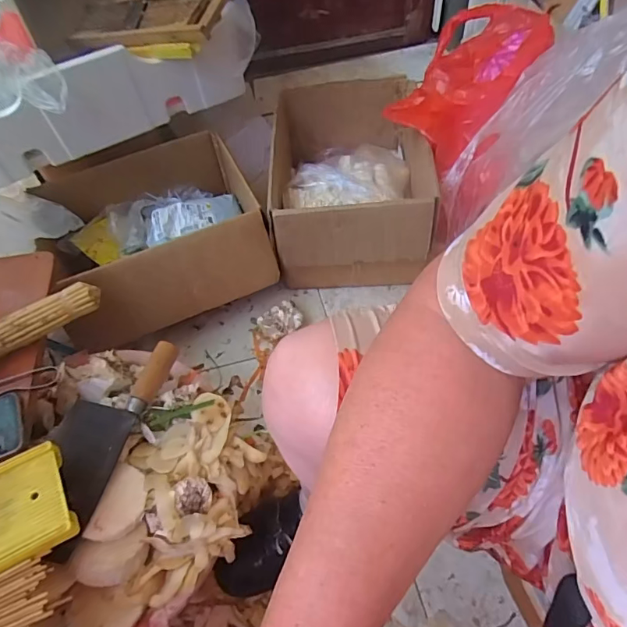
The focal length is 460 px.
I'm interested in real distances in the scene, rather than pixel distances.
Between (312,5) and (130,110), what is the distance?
81.4 cm

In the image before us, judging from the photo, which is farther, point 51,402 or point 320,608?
point 51,402

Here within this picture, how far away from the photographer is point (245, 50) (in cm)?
85.7

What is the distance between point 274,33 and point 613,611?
5.205 feet

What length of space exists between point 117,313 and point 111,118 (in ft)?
1.242

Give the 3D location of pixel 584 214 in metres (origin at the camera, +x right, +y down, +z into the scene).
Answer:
(0.100, -0.036, 0.169)

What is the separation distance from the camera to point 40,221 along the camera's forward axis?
85.5 cm

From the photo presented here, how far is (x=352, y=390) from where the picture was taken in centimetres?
24.5

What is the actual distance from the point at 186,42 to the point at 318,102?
34.2 cm

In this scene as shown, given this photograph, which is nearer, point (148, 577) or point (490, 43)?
point (148, 577)

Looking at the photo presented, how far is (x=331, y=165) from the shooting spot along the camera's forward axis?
0.917 meters

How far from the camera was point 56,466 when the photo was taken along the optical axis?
0.478 meters

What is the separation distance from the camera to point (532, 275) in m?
0.193

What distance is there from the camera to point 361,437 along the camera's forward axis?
0.222m

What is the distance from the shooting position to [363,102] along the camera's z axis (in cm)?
103.4

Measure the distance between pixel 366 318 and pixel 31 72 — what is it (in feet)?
2.550

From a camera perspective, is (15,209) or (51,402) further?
(15,209)

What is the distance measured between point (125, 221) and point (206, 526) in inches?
28.22

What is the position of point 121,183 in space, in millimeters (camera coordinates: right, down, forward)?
(-433, -293, 1035)

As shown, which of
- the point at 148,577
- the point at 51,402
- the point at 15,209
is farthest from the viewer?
the point at 15,209

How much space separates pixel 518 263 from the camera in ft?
0.654

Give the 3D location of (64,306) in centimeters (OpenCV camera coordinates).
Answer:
(-31.1, -0.8, 57.4)

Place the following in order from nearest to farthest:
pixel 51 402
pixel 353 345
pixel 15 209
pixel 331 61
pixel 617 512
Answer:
pixel 617 512, pixel 353 345, pixel 51 402, pixel 15 209, pixel 331 61
